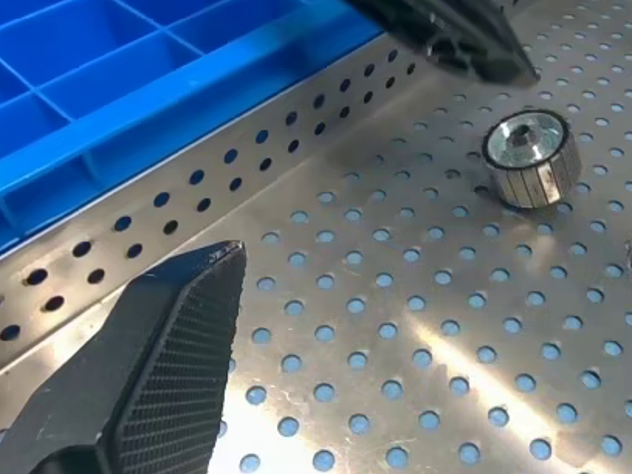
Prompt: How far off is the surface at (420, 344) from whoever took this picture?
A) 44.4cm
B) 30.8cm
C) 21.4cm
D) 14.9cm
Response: C)

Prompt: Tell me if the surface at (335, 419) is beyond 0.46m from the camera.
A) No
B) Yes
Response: A)

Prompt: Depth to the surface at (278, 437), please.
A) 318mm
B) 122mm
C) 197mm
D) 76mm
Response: C)

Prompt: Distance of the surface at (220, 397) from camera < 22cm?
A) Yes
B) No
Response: A)

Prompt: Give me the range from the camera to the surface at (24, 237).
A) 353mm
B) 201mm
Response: B)

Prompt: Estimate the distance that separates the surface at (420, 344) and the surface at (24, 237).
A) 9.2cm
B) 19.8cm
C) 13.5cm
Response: C)

